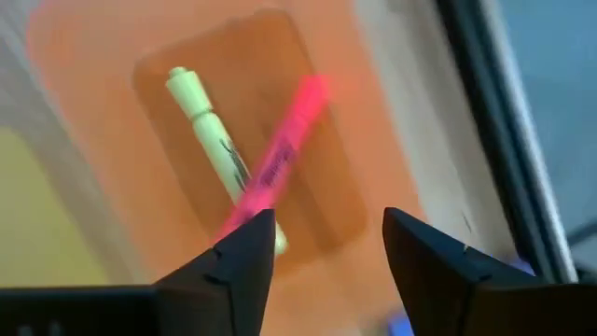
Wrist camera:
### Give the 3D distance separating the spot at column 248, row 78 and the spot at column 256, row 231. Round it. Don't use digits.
thirteen centimetres

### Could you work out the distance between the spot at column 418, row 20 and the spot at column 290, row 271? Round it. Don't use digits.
nineteen centimetres

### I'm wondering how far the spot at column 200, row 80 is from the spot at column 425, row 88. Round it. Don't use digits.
fifteen centimetres

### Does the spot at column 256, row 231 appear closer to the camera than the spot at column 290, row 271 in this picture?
yep

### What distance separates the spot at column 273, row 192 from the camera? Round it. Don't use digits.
eighteen centimetres

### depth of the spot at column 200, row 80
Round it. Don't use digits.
nineteen centimetres

